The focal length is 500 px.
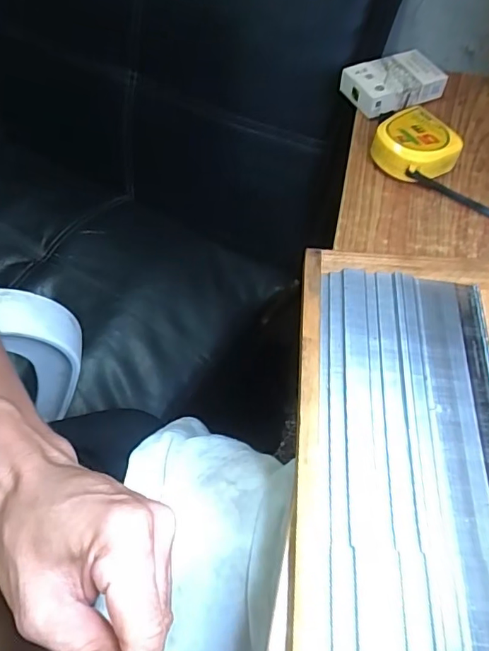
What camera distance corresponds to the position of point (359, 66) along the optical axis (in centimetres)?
49.6

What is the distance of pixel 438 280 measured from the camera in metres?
0.374

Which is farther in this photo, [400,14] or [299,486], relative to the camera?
[400,14]

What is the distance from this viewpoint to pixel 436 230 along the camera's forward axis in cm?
41.5

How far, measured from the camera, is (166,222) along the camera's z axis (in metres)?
0.928

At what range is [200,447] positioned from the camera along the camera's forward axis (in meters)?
0.478

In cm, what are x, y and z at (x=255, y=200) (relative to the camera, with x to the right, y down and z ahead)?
(2.0, -22.6, 90.2)

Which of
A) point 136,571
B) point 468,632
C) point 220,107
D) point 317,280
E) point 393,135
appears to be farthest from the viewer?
point 220,107

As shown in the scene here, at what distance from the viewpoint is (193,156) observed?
2.941 ft

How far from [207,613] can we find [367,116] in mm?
470

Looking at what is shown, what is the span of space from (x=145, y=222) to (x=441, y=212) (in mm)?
614

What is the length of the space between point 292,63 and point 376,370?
0.540 meters

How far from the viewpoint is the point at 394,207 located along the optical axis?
1.415 ft

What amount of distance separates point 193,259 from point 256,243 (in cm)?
11.5

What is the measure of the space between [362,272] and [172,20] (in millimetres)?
579

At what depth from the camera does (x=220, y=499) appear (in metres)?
0.434

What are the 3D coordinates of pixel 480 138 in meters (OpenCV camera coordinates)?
(0.226, -0.179, 0.475)

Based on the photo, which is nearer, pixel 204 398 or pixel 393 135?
pixel 393 135

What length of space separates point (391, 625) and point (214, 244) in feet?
2.335

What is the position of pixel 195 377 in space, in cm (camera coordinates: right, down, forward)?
(-7.5, 7.9, 75.7)

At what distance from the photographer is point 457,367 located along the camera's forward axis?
1.109 ft

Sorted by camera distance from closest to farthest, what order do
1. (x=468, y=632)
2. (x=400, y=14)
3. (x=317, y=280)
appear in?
(x=468, y=632), (x=317, y=280), (x=400, y=14)

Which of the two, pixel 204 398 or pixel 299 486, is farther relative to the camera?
pixel 204 398
